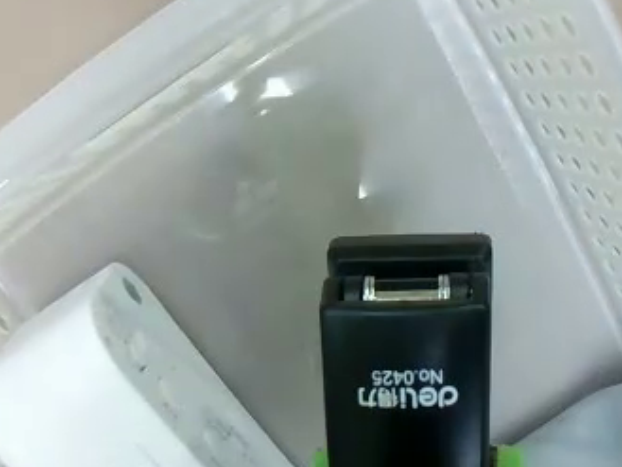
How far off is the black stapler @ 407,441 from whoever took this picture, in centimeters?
About 11.4 cm from the camera.

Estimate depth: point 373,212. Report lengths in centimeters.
Roughly 23.8 cm from the viewpoint.

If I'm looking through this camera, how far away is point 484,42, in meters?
Roughly 0.222 m from the viewpoint.

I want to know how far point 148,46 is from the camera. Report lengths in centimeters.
14.8 cm, roughly.

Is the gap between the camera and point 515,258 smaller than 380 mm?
yes

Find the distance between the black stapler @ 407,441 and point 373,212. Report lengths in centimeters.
My estimate is 13.1 cm.

